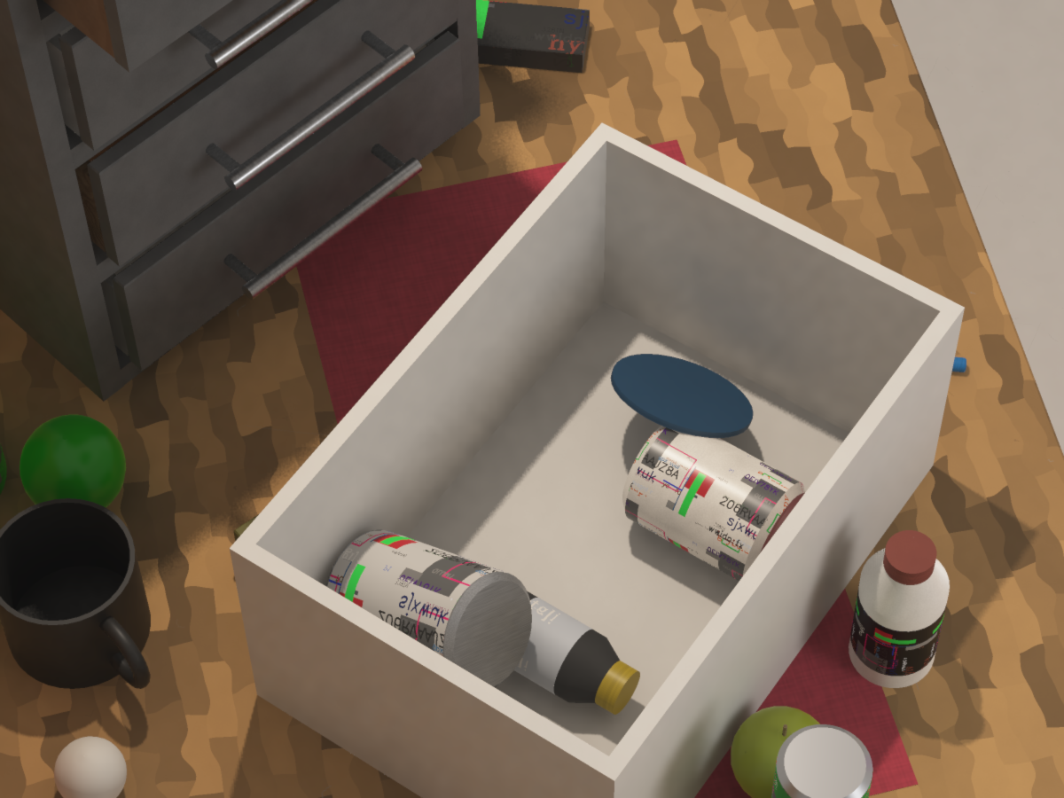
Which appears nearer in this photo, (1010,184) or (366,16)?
(366,16)

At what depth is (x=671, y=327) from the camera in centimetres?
182.1

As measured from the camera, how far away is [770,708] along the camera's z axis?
5.317 ft

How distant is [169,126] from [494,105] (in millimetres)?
356

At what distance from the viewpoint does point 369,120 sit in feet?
5.971

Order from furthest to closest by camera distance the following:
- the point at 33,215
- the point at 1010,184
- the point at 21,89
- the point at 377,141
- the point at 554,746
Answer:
the point at 1010,184 > the point at 377,141 > the point at 33,215 > the point at 21,89 > the point at 554,746

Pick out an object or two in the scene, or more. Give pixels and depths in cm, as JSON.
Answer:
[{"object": "mug", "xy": [69, 582], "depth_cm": 172.4}, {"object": "coaster", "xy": [682, 395], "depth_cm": 173.4}]

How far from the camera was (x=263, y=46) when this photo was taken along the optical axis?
1.691 metres

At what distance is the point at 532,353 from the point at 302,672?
288 millimetres

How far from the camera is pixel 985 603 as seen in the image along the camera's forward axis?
1713mm

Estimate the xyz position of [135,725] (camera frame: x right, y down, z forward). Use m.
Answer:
(-0.242, 0.199, 1.669)

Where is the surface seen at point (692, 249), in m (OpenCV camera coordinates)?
(0.102, -0.095, 1.741)

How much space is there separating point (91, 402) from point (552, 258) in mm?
327

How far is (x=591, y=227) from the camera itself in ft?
5.780

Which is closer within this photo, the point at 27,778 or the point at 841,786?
the point at 841,786

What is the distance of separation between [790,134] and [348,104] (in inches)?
14.48

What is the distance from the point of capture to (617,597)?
5.625ft

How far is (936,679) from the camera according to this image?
1682 mm
